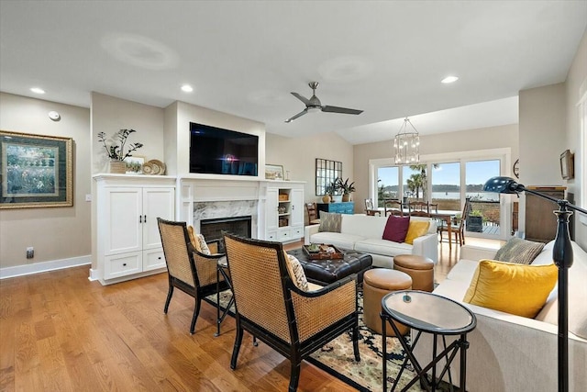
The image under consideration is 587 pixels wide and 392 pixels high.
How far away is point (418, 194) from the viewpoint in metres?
7.78

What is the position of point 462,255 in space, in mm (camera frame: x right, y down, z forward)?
(2019, 711, 3143)

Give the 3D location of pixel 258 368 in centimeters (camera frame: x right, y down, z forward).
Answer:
(-25, 123, 187)

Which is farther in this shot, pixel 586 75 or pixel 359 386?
pixel 586 75

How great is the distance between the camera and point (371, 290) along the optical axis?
228 centimetres

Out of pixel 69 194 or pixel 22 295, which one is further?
pixel 69 194

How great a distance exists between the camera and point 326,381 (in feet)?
5.72

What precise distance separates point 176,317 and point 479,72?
429cm

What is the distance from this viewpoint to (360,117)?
4.96 metres

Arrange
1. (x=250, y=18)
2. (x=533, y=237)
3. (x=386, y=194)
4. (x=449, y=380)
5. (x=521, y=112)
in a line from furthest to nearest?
(x=386, y=194)
(x=521, y=112)
(x=533, y=237)
(x=250, y=18)
(x=449, y=380)

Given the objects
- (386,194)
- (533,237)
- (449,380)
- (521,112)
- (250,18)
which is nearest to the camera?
(449,380)

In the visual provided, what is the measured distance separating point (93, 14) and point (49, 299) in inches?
121

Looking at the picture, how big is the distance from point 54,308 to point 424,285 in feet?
13.0

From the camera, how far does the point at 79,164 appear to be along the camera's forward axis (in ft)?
14.2

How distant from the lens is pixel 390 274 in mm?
2400

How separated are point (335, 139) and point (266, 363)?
7320 mm

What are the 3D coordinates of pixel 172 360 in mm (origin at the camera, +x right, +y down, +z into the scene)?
(-902, 1228, 1970)

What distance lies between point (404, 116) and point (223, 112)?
11.0ft

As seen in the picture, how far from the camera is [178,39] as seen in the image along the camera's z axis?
2.46 meters

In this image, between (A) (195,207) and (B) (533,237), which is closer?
(B) (533,237)

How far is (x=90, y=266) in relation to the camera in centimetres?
432

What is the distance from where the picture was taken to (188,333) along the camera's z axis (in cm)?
232

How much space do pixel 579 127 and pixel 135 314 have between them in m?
4.80
